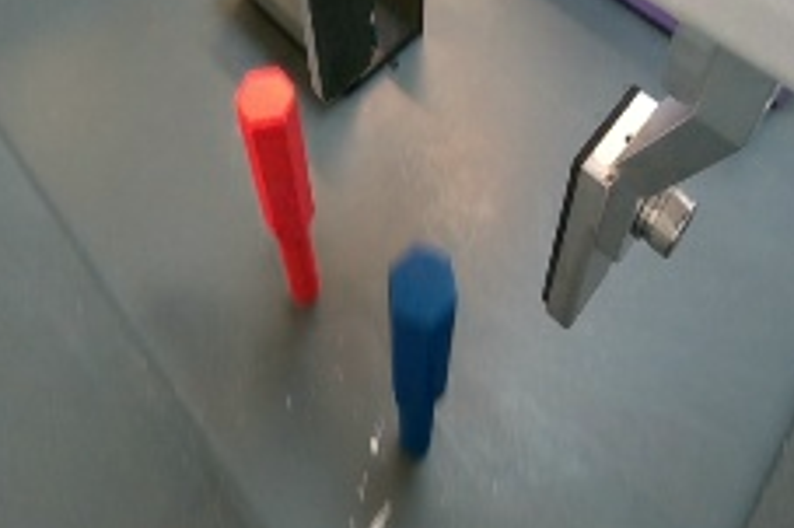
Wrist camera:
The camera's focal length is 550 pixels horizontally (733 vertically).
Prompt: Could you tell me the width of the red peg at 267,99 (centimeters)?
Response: approximately 2.0 centimeters

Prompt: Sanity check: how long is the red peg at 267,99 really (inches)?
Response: approximately 3.9 inches

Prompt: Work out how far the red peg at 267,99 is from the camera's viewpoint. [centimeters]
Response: approximately 20.2 centimeters

